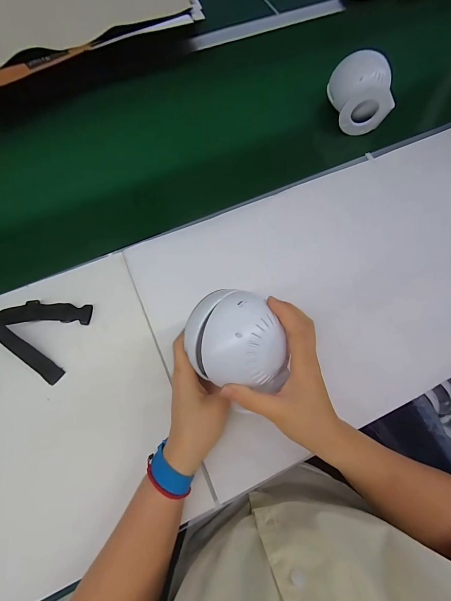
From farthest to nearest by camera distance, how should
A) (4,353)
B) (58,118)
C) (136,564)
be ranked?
(58,118) → (4,353) → (136,564)

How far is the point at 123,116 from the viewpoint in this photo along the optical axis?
72.6 centimetres

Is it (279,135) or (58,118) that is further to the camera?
(279,135)

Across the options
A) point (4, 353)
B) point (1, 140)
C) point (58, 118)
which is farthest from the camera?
point (58, 118)

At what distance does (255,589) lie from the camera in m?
0.215

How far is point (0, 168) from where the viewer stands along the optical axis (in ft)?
1.951

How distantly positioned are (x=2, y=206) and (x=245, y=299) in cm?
62.9

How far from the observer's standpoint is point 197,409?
1.001ft

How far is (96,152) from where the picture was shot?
72.7 cm

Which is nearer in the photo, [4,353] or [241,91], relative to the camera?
[4,353]

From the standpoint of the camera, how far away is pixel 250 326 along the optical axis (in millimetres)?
274

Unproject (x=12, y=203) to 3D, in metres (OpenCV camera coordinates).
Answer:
(-0.468, -0.213, 0.628)

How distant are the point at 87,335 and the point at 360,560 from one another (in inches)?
15.23

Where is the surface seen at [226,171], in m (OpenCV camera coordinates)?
(0.004, -0.369, 0.817)

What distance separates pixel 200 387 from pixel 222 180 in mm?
678

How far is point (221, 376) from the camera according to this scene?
0.287m

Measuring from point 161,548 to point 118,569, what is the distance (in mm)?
43

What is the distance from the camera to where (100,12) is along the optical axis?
2.094 feet

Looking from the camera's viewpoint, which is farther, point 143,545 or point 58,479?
point 58,479

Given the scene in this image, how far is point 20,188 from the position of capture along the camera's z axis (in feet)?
2.074

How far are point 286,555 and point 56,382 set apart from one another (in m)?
0.336

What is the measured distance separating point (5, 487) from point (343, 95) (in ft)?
2.576

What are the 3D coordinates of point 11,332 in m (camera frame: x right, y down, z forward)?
(-0.296, 0.044, 0.396)
